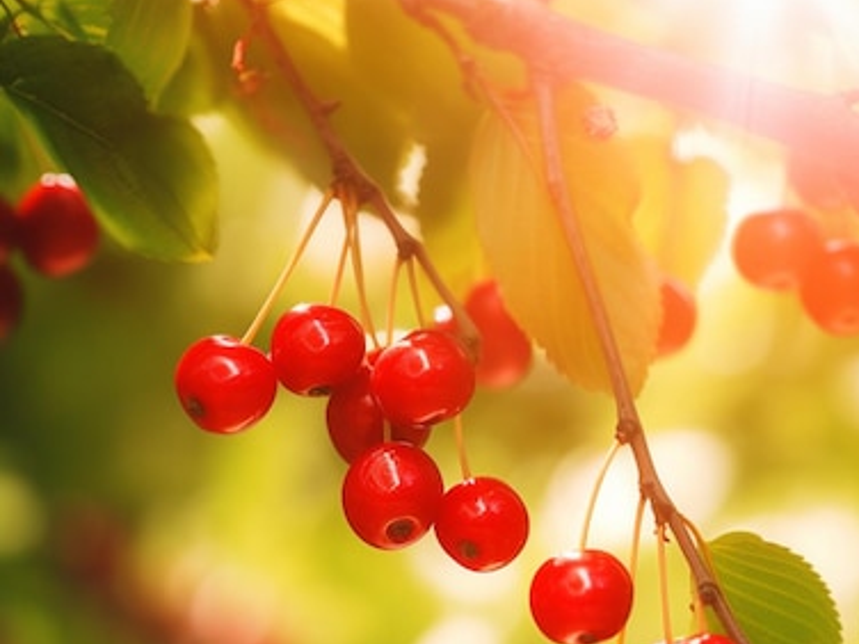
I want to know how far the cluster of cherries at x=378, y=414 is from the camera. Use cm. 53.0 centimeters.
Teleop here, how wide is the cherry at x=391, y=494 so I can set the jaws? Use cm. 2.1 centimeters.
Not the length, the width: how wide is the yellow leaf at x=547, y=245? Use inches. 1.3 inches.
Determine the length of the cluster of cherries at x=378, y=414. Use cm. 7.4 centimeters.
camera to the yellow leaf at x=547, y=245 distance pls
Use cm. 55.0 centimeters.
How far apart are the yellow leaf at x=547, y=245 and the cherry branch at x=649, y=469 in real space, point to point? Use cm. 8.4 centimeters.
